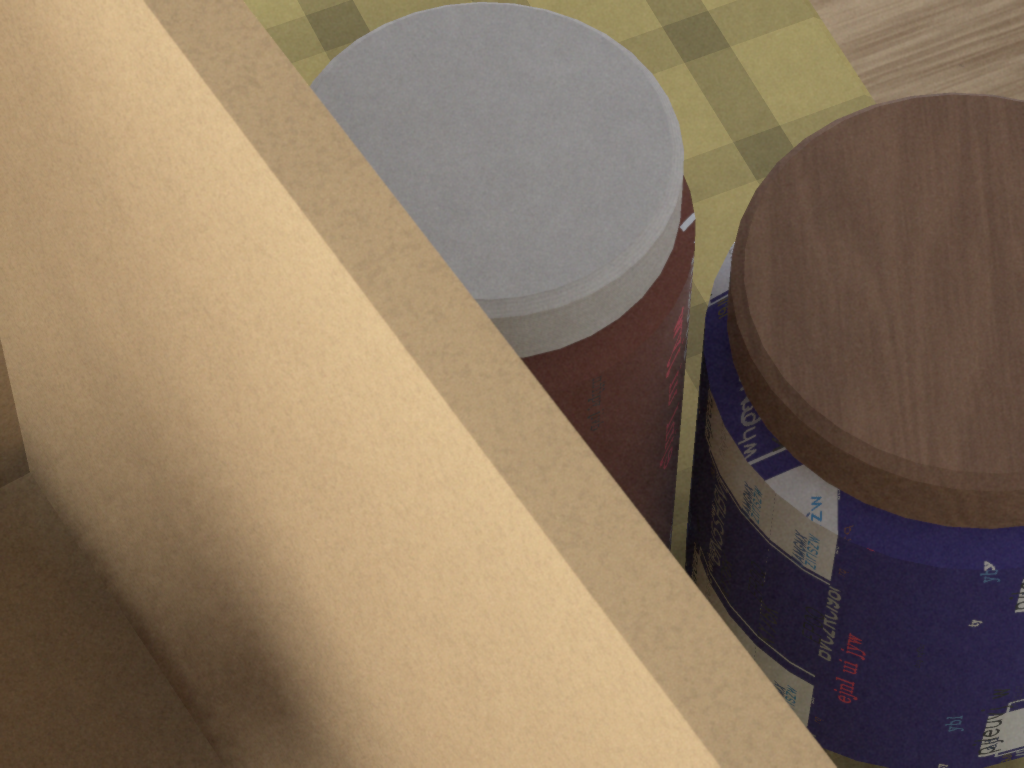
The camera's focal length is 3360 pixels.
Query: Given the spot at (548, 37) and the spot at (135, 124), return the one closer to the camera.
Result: The spot at (135, 124).
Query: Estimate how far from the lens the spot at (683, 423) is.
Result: Approx. 63.1 centimetres.
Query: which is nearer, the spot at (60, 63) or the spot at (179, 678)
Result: The spot at (60, 63).
